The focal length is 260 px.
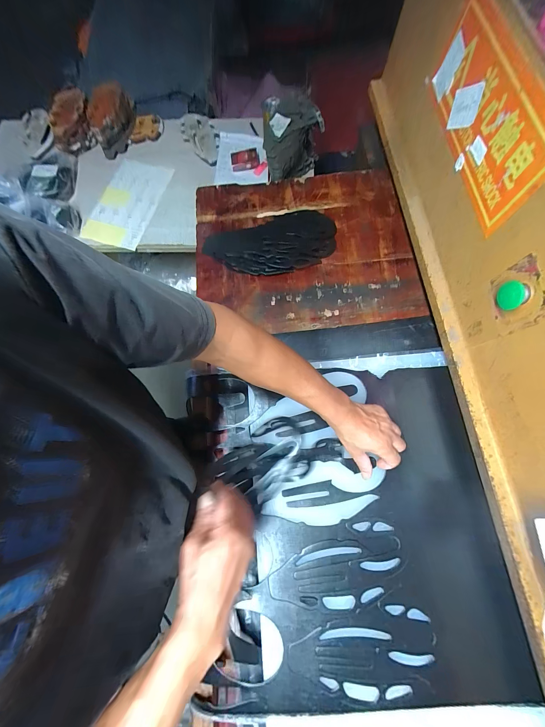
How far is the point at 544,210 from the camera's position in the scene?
0.325m

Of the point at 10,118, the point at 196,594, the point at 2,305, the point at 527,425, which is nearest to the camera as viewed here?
the point at 2,305

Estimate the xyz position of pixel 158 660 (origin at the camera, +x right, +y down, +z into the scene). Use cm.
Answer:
(-11.1, 28.9, 25.8)

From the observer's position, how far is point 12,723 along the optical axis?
0.594 feet

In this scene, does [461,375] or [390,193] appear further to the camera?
[390,193]

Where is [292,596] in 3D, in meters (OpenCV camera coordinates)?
(0.032, 0.379, 0.431)

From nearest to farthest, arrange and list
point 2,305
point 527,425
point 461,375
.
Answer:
point 2,305 → point 527,425 → point 461,375

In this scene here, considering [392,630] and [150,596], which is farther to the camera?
[392,630]

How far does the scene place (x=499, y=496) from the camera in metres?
0.414

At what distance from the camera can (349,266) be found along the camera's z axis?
63.2 cm

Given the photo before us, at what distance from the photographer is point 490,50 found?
1.160 ft

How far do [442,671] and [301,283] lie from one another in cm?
71.6

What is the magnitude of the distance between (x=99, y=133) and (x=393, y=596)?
4.807ft

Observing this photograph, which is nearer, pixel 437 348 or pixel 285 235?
pixel 437 348

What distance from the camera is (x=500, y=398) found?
417 mm

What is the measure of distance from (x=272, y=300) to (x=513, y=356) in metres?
0.443

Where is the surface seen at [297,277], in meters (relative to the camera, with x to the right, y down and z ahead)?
(0.058, -0.204, 0.628)

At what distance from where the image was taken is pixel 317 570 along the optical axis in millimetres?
440

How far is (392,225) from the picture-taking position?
2.153 ft

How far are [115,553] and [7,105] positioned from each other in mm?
1693

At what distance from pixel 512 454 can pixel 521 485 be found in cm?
4.2

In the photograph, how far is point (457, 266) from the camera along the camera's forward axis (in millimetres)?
476

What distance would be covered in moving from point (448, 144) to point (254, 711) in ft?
3.193
